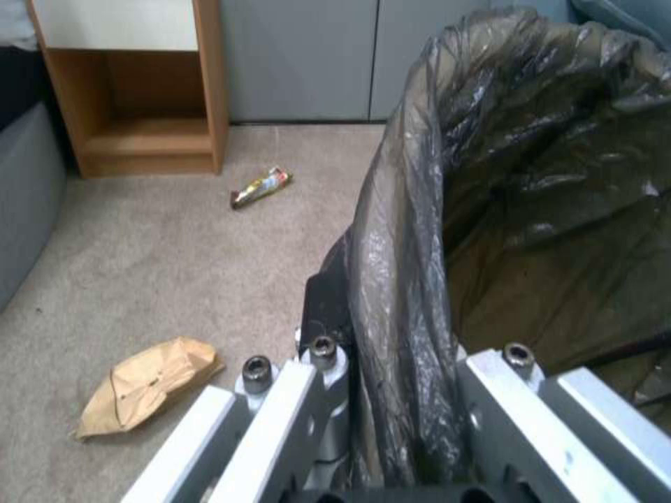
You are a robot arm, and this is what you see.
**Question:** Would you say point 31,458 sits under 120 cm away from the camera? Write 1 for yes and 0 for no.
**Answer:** 1

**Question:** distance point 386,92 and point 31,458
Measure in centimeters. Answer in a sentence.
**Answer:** It's about 121.5 cm.

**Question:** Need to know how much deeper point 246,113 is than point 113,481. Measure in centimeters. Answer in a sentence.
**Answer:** It's 76.9 cm deeper.

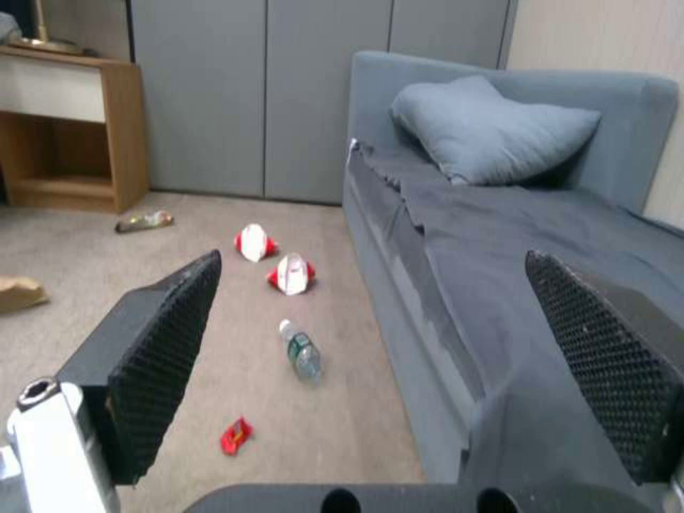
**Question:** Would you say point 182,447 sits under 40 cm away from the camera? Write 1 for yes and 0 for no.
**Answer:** 0

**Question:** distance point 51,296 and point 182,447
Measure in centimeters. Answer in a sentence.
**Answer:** It's about 61.6 cm.

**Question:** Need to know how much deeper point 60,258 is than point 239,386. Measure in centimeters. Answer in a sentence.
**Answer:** It's 34.2 cm deeper.

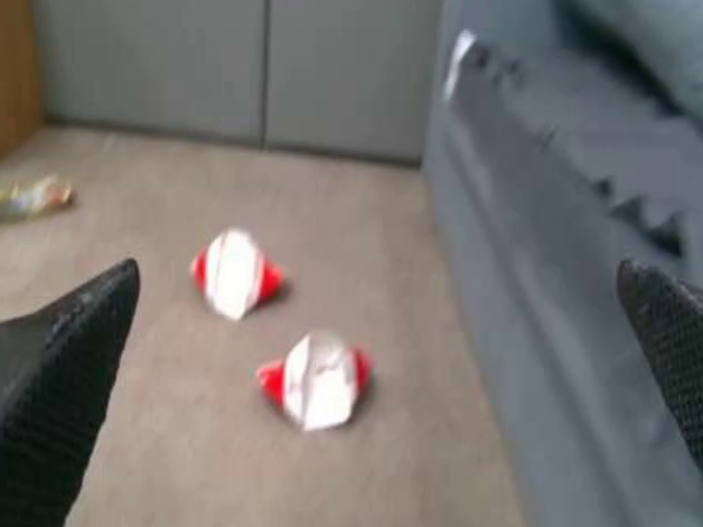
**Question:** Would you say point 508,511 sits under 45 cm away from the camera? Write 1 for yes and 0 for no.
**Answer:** 0

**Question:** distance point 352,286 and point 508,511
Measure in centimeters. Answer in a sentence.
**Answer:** It's about 39.4 cm.

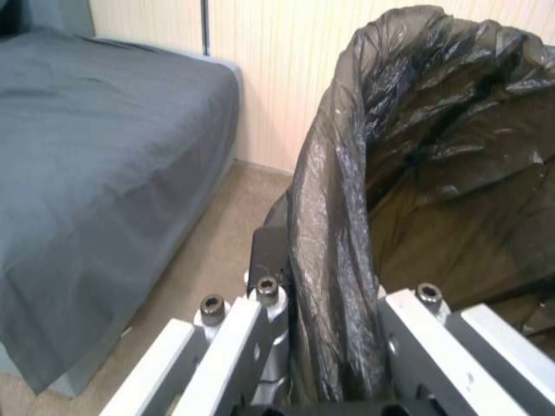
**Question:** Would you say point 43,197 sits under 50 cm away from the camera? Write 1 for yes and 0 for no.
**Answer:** 1

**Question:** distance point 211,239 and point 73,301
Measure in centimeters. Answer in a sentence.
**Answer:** It's about 45.8 cm.

